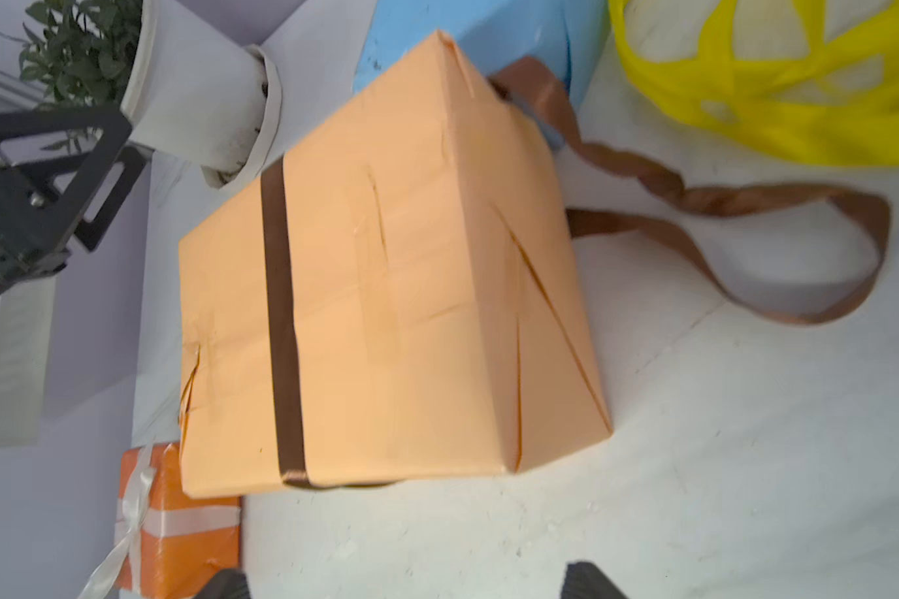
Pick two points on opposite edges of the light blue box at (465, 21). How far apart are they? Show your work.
Physical span ≈ 14.7 cm
Edge pixels: (373, 14), (608, 32)
Apparent span = √((608 − 373)² + (32 − 14)²) = 236 px
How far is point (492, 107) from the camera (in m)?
0.200
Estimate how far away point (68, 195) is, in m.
0.225
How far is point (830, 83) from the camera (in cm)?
19.9
